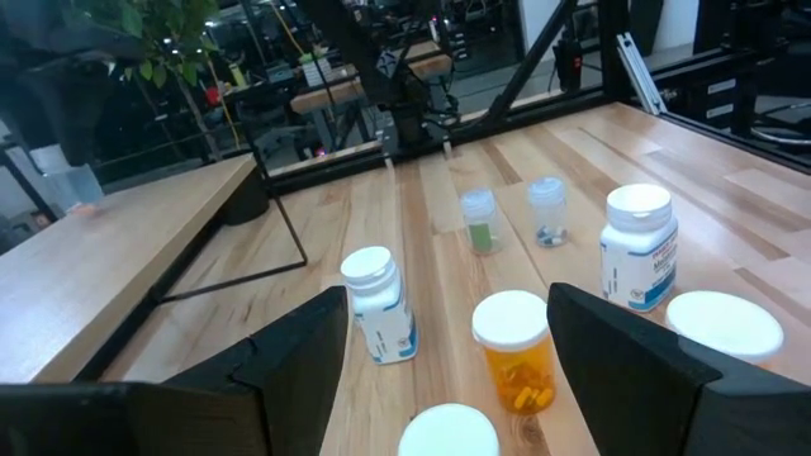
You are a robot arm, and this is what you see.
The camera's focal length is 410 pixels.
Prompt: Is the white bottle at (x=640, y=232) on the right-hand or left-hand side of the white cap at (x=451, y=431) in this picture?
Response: Right.

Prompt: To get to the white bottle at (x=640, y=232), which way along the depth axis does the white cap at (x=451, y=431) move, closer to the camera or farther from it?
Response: Farther.

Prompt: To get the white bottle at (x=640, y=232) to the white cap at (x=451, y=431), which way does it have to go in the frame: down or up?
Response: Down.

